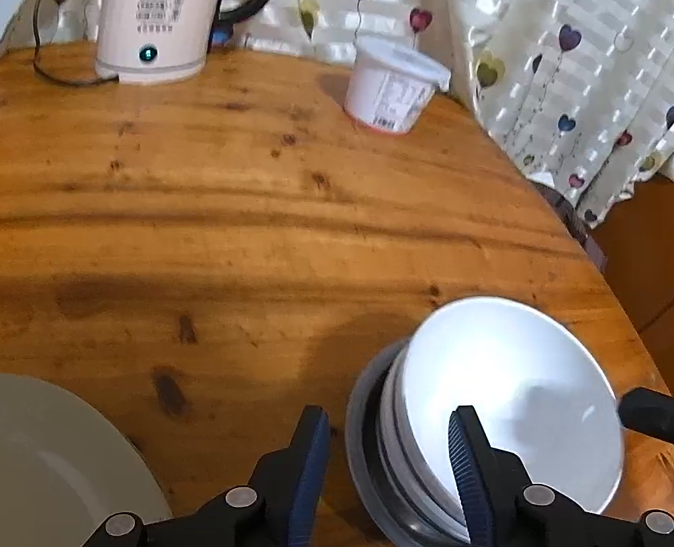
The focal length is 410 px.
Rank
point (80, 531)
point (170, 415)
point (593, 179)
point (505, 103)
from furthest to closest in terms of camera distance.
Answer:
point (593, 179) > point (505, 103) > point (170, 415) > point (80, 531)

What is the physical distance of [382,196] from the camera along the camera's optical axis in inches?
14.28

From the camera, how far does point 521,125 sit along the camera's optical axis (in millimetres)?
847

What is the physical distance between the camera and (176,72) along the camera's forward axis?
1.348 feet

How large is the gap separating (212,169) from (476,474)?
0.991ft

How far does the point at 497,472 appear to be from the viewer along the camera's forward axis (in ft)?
0.26

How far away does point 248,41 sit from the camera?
54.9 cm

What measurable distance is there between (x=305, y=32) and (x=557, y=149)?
27.04 inches

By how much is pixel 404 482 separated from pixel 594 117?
989mm

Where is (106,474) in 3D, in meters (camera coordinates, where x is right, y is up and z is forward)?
(-0.091, -0.073, 0.125)

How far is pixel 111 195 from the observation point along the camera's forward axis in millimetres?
267

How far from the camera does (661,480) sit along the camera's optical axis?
229 mm

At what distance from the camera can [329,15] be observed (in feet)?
1.92

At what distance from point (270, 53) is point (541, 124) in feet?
2.13

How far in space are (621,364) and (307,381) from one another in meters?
0.30

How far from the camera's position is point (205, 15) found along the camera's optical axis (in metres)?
0.39

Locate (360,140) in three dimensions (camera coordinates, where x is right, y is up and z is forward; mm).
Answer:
(22, 144, 428)

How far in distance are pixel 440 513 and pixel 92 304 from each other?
0.21 meters

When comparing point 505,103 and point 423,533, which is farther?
point 505,103

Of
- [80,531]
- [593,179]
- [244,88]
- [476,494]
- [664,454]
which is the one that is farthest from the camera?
[593,179]

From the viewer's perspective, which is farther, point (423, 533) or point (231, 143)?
point (231, 143)

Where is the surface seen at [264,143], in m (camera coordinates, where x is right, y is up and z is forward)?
(-0.069, 0.121, 0.367)

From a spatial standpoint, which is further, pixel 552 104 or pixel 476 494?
pixel 552 104
